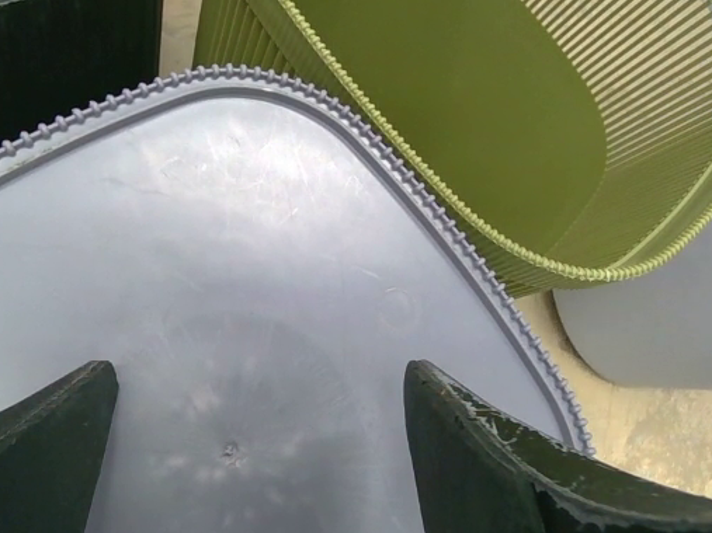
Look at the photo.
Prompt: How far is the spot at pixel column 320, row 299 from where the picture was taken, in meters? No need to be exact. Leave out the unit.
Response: 0.18

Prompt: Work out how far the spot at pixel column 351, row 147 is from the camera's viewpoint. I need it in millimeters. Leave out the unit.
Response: 196

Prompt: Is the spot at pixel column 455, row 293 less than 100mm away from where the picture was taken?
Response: No.

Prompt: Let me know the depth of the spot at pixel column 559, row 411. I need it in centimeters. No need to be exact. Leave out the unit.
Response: 20

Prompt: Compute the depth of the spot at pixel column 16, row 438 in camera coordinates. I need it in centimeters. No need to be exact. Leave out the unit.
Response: 9

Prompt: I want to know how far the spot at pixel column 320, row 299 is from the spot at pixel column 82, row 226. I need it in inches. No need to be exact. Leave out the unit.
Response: 3

